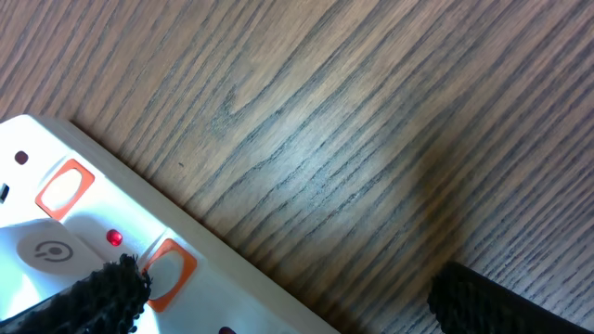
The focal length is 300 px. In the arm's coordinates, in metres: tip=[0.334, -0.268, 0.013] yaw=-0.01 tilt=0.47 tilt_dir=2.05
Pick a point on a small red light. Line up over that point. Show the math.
Small red light: pixel (114, 236)
Where the gripper would land: (307, 254)
Gap right in the image ≈ -0.068 m
Gap up in the image ≈ 0.008 m
Image right, in the arm's axes = (cos(yaw), sin(yaw)) = (cos(-0.01), sin(-0.01)) = (1.000, -0.010)
Image up, in the arm's axes = (-sin(yaw), cos(yaw)) = (0.010, 1.000)
Move = gap right · image right + gap up · image up = -0.068 · (1.000, -0.010) + 0.008 · (0.010, 1.000) = (-0.068, 0.009) m
New position = tip + move = (0.334, -0.268) + (-0.068, 0.009) = (0.266, -0.259) m
Length of the move = √((-0.068)² + 0.009²) = 0.069 m
Lined up already (within 0.02 m)? 0.069 ≥ 0.02, so no
